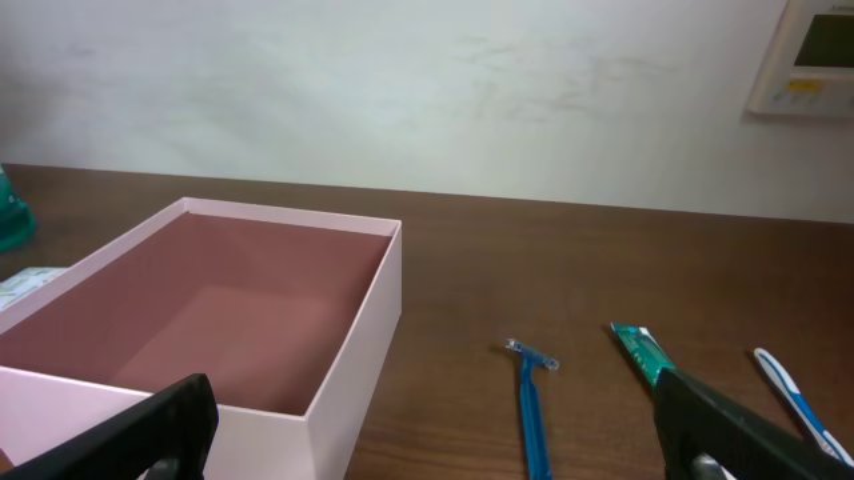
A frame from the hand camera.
Right or left: which way to slide the gripper toward the toothbrush located at (778, 375)?

Right

Let me know the depth of the toothbrush located at (778, 375).

~323 mm

